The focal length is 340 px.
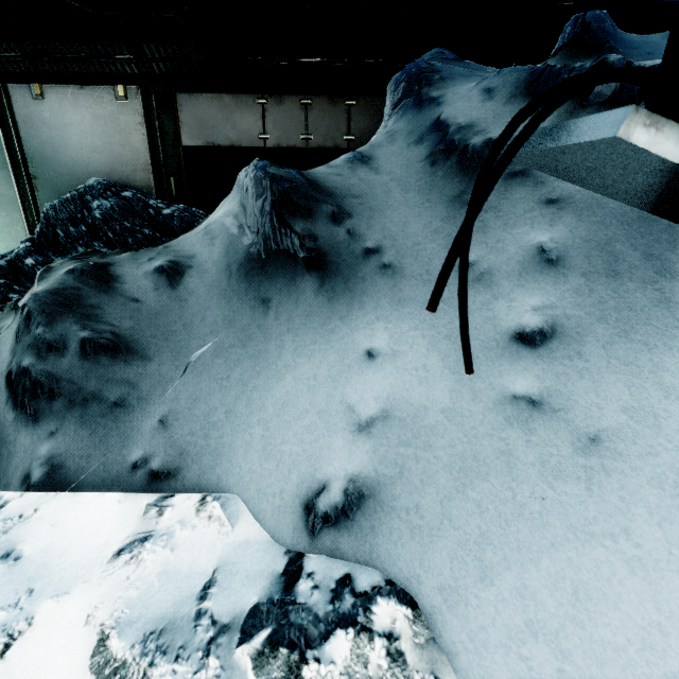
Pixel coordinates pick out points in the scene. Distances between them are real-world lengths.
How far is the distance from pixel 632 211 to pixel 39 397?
2632 mm

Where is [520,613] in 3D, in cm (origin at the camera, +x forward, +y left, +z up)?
(75, -40, -61)

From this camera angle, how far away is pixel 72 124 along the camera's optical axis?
418 centimetres

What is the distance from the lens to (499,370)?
43.2 inches

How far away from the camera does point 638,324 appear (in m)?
1.01

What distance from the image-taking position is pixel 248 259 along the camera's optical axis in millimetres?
2012

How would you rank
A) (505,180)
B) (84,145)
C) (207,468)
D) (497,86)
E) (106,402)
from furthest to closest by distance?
(84,145), (497,86), (106,402), (505,180), (207,468)

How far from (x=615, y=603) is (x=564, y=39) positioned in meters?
3.19

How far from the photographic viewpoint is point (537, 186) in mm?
1417

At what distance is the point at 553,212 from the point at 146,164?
15.7 feet

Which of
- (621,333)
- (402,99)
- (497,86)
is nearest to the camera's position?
(621,333)

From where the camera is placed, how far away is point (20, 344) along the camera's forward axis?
181cm

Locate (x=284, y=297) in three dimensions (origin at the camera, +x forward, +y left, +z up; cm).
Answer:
(179, 29, 22)

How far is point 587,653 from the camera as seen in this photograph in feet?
2.21

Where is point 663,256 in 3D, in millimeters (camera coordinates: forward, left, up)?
(1072, -1024, 263)

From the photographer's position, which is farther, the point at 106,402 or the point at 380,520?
the point at 106,402

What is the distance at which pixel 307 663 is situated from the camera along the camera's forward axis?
66 centimetres

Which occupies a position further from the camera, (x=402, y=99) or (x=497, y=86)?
(x=402, y=99)

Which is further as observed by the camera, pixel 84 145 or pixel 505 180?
pixel 84 145

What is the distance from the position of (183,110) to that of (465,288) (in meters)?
4.82

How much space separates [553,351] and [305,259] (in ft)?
4.03

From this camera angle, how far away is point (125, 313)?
196 cm

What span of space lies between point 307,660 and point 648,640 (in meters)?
0.66
